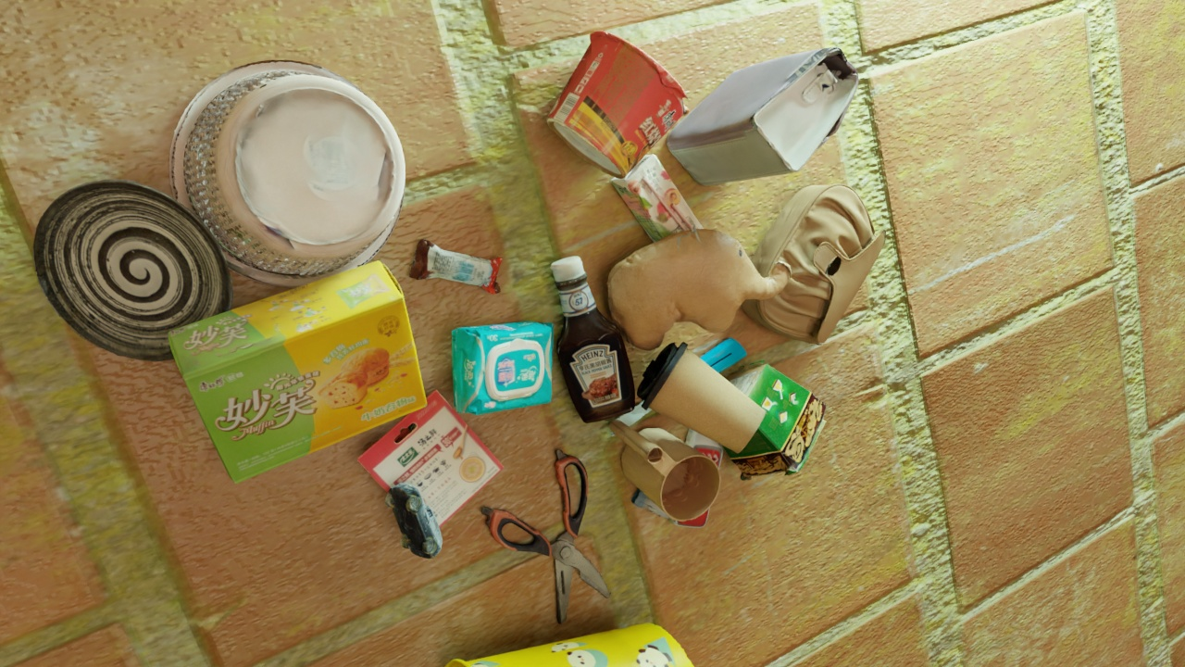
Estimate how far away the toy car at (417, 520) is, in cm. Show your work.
Endpoints: (400, 483), (429, 558)
True size ≈ 8.6 cm
Apparent size = √((429 − 400)² + (558 − 483)²) = 80 px
Focal length ≈ 850 px
Distance = focal length × true size / apparent size = 850 × 8.6 / 80 = 91.4 cm
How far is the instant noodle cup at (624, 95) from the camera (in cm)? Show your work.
Endpoints: (589, 36), (685, 109)
True size ≈ 13.4 cm
Apparent size = √((685 − 589)² + (109 − 36)²) = 121 px
Distance = focal length × true size / apparent size = 850 × 13.4 / 121 = 94.1 cm
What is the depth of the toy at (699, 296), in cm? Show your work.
Endpoints: (609, 311), (790, 267)
True size ≈ 22.0 cm
Apparent size = √((790 − 609)² + (311 − 267)²) = 186 px
Distance = focal length × true size / apparent size = 850 × 22.0 / 186 = 100.5 cm
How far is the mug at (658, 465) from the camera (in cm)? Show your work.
Endpoints: (610, 422), (717, 492)
True size ≈ 15.5 cm
Apparent size = √((717 − 610)² + (492 − 422)²) = 128 px
Distance = focal length × true size / apparent size = 850 × 15.5 / 128 = 102.9 cm
